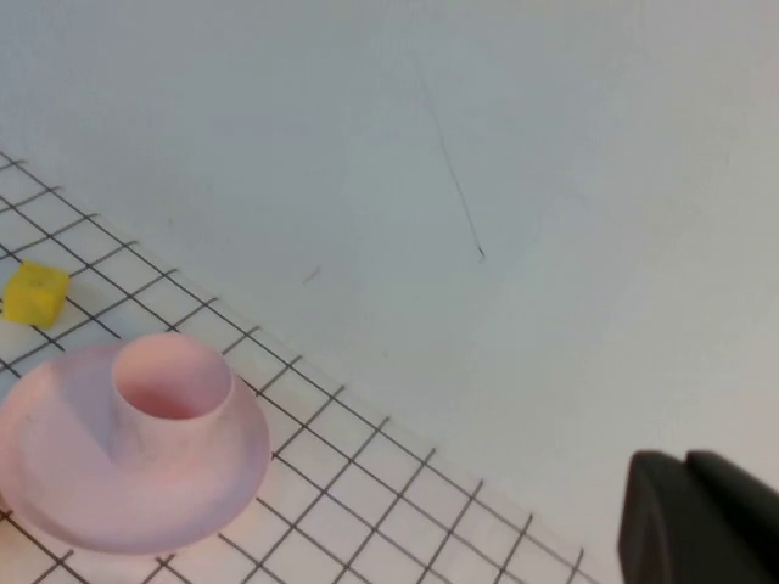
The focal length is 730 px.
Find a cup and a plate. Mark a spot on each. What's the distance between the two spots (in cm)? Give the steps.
Cup: at (172, 387), depth ~ 53.0 cm
Plate: at (73, 488), depth ~ 50.6 cm
Offset in the image plane ~ 8.9 cm
Depth offset = 53.0 - 50.6 = 2.4 cm
Total distance = sqrt(offset in the image plane**2 + depth offset**2) = sqrt(8.9**2 + 2.4**2) = 9.2 cm
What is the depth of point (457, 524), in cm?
59.5
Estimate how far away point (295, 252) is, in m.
0.610
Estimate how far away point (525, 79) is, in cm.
44.3
